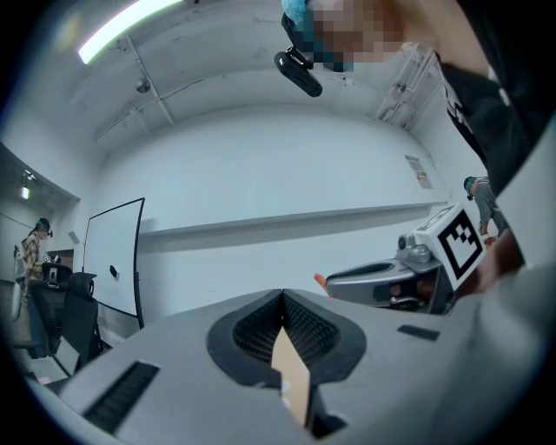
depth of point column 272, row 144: 112 cm.
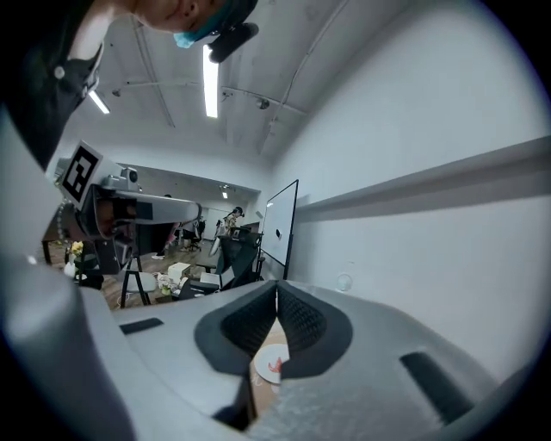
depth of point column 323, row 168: 121 cm.
